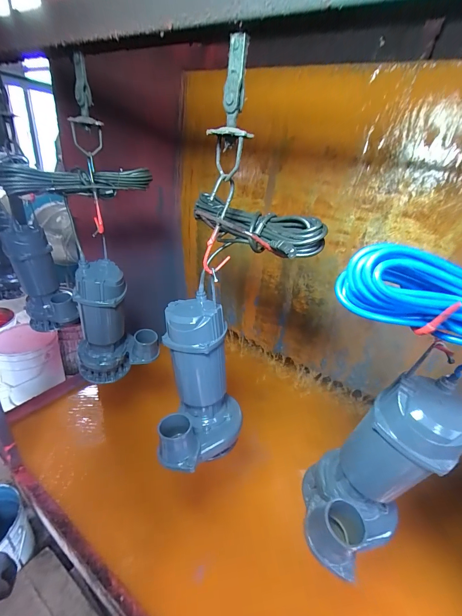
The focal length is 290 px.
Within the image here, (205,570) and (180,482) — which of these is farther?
(180,482)

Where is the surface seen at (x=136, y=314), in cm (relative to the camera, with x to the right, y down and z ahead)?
(-64.3, 4.7, 197.7)

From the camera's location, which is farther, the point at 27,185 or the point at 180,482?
the point at 180,482

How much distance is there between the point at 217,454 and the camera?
0.689 m

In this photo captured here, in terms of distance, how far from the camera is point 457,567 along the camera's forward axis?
859 mm

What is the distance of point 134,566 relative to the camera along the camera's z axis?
0.950 meters

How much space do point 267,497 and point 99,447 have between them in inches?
28.09

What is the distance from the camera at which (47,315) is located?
1.062 m

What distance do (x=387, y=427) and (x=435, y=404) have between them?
0.260 feet

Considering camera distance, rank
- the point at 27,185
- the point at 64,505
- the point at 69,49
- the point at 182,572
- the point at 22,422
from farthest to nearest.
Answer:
the point at 22,422, the point at 64,505, the point at 182,572, the point at 27,185, the point at 69,49

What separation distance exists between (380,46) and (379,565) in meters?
1.738

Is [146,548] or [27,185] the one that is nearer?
[27,185]

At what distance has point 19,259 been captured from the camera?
3.126 feet

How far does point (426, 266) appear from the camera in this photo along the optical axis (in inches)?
10.90

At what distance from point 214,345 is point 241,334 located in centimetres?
101.1

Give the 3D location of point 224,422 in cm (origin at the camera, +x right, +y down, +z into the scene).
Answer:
(-1.6, 27.9, 70.7)

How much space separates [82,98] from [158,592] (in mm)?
1378

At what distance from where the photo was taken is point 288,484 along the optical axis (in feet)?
3.667

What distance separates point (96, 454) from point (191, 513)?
0.458 meters

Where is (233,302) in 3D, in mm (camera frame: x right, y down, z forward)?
(16, -32, 1607)

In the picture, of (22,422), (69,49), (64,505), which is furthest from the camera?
(22,422)

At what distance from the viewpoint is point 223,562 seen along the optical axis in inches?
38.18

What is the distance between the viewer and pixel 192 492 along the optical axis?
1.089m
